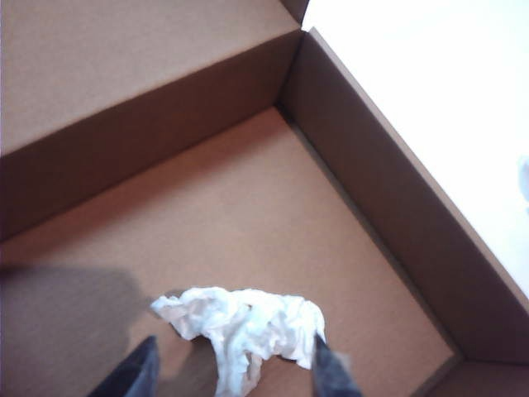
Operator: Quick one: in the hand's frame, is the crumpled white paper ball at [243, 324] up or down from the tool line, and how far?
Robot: Down by 0.041 meters.
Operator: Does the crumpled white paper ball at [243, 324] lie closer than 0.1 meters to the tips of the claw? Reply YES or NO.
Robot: YES.
